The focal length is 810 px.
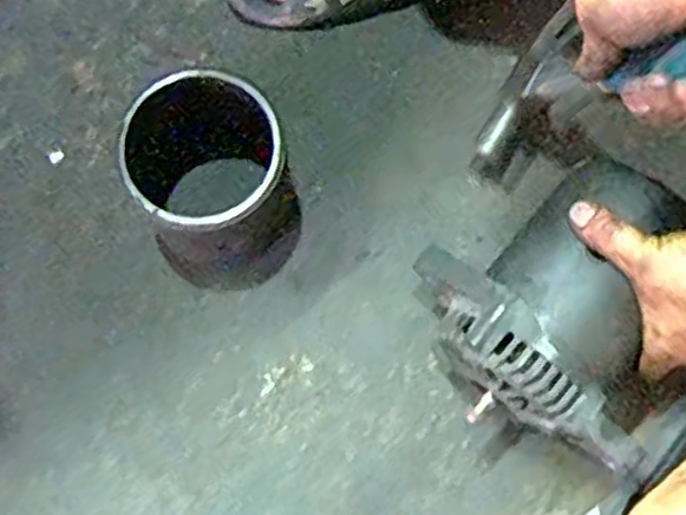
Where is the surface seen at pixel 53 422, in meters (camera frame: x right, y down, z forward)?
(-0.218, 0.124, 0.601)

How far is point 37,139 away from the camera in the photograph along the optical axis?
64.9cm

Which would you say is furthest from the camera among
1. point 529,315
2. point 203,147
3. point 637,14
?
point 203,147

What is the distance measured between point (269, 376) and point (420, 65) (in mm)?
279

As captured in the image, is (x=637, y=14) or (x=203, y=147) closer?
(x=637, y=14)

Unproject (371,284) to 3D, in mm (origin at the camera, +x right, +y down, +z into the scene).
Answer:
(22, 21, 629)

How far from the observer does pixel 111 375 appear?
2.020 feet

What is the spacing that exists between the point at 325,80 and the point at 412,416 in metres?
0.279

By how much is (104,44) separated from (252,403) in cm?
32.6

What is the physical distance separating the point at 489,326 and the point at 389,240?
147mm

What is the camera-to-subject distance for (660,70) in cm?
39.3

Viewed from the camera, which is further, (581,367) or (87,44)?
(87,44)

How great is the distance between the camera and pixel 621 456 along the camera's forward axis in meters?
0.522

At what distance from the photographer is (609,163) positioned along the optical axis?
56.9 cm

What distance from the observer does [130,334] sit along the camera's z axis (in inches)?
24.63

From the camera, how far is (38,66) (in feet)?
2.185

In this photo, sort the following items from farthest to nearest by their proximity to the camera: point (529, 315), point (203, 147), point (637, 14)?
1. point (203, 147)
2. point (529, 315)
3. point (637, 14)

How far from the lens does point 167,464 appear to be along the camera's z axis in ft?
1.977

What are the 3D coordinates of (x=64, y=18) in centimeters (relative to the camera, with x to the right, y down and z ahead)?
(-23.6, -20.3, 67.7)

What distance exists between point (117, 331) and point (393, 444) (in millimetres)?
230

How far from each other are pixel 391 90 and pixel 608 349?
0.901ft

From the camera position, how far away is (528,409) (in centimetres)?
51.9

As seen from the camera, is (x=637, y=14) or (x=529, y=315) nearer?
(x=637, y=14)
